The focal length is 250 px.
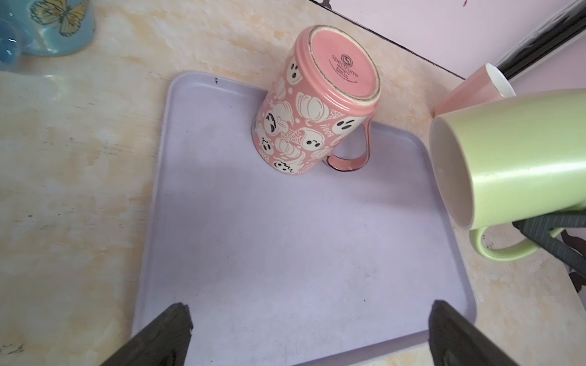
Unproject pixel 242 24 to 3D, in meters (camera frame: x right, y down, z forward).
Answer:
(-0.068, -0.200, 0.336)

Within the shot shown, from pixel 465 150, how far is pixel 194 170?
8.48 inches

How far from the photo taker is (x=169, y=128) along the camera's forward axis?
0.235 meters

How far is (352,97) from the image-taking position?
18.9 centimetres

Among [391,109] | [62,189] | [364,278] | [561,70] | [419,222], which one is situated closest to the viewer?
[62,189]

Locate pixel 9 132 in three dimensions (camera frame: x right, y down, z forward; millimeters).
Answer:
(-202, -34, 189)

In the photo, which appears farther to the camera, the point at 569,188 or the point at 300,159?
the point at 300,159

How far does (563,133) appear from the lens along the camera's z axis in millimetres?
146

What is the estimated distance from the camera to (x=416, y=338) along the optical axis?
269 mm

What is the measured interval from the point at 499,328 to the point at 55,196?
1.697 ft

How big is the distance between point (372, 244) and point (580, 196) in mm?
177

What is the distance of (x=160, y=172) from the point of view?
0.717 feet

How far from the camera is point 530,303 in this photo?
39.8 cm

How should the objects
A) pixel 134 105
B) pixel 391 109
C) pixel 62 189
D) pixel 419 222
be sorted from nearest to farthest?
1. pixel 62 189
2. pixel 134 105
3. pixel 419 222
4. pixel 391 109

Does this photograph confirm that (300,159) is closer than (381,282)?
Yes

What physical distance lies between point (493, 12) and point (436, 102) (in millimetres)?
263

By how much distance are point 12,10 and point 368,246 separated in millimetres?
348

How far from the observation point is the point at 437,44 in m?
0.597

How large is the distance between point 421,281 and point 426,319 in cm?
3.9

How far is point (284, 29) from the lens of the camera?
0.373 metres

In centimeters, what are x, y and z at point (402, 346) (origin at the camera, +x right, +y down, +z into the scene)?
(11.2, 15.6, 25.5)

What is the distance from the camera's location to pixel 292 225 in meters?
0.256

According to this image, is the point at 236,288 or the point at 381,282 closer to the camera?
the point at 236,288
